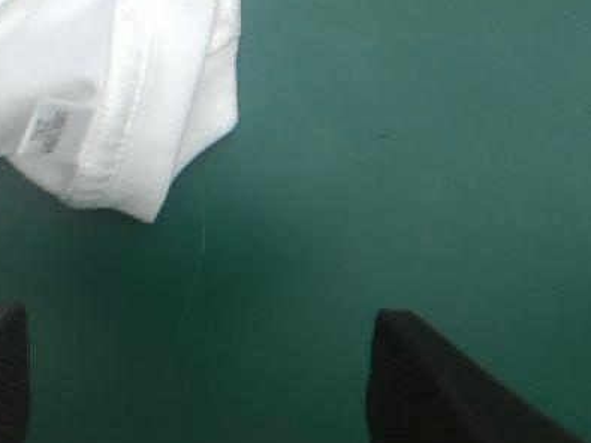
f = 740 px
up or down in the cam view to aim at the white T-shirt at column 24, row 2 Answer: up
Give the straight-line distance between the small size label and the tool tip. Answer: 76 mm
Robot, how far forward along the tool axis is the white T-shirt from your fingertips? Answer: 104 mm
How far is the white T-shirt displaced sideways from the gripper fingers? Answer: 48 mm to the left
